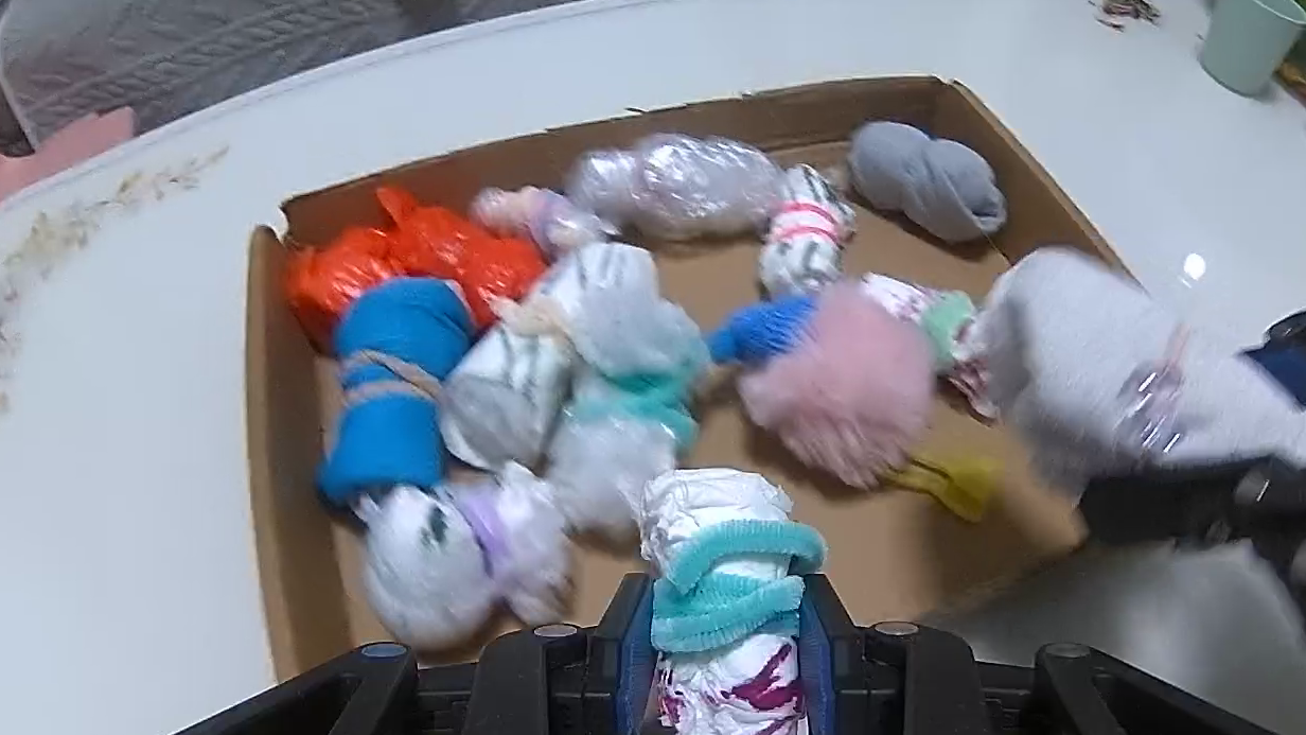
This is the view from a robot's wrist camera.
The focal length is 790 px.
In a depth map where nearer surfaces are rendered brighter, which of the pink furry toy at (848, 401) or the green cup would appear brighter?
The pink furry toy
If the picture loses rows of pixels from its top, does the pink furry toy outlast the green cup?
Yes
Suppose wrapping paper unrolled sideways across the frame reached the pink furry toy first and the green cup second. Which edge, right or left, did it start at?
Left
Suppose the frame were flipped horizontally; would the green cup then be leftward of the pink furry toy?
Yes
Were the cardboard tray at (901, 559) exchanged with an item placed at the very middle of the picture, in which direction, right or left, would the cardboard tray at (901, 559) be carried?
Left
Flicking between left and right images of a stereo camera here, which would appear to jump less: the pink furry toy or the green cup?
The green cup
